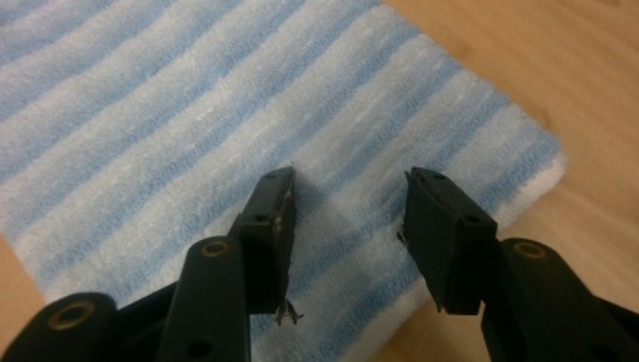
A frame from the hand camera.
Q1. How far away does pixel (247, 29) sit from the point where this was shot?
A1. 14.3cm

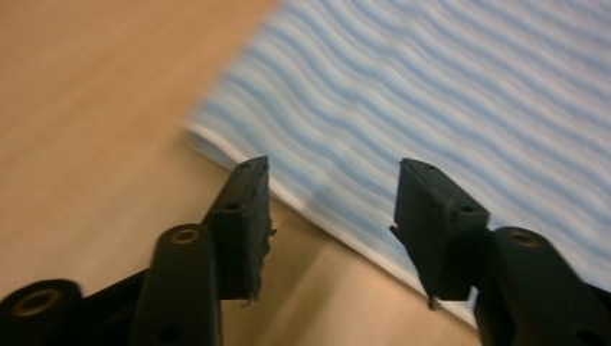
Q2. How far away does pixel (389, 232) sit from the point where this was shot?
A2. 16.2cm

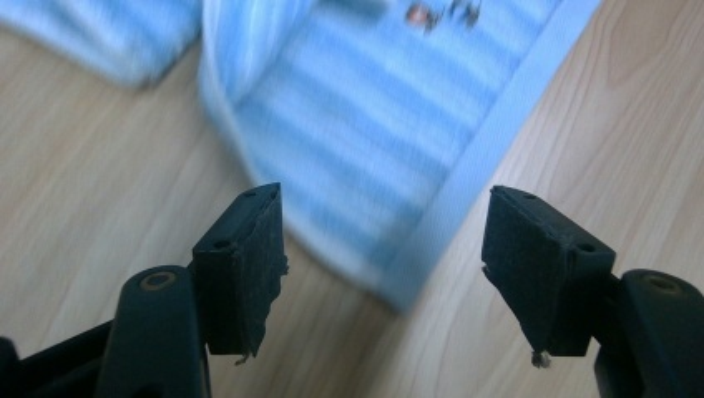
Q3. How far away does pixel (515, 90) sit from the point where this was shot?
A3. 14.6cm

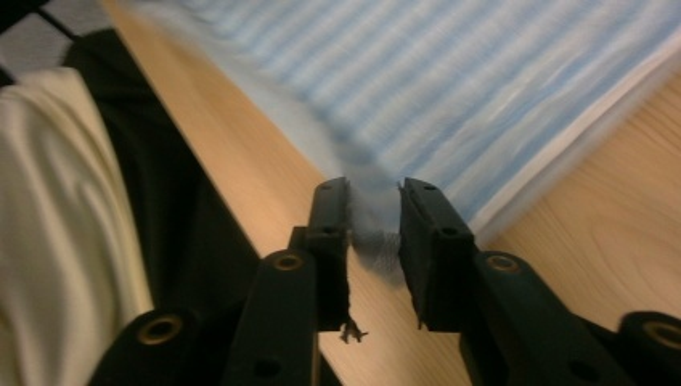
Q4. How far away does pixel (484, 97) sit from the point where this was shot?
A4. 17.4cm

